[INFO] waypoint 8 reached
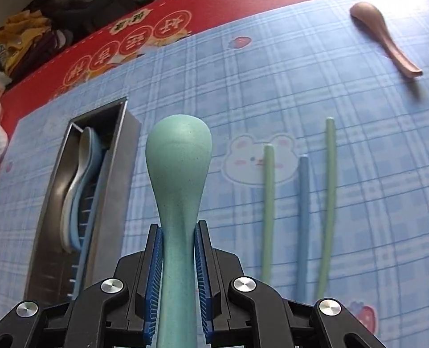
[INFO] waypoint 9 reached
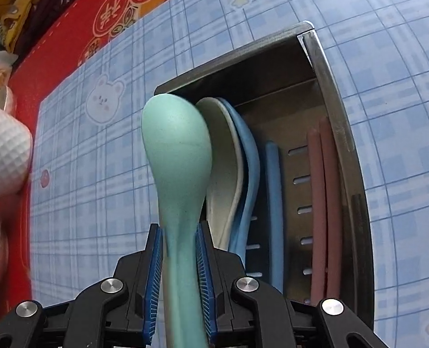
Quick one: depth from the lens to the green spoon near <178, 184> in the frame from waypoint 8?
Around 0.127 meters
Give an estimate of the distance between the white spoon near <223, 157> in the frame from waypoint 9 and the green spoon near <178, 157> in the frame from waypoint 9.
Around 0.023 meters
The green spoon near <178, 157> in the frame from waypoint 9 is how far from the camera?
Around 0.127 meters
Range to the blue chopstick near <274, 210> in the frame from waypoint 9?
Around 0.141 meters
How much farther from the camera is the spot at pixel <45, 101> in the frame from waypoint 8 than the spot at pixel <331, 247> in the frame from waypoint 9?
0.343 meters
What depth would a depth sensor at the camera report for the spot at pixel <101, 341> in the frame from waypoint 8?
Around 0.054 meters
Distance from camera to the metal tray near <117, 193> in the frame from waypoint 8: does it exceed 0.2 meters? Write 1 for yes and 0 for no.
1
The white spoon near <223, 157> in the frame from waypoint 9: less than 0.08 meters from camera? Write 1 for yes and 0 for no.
0
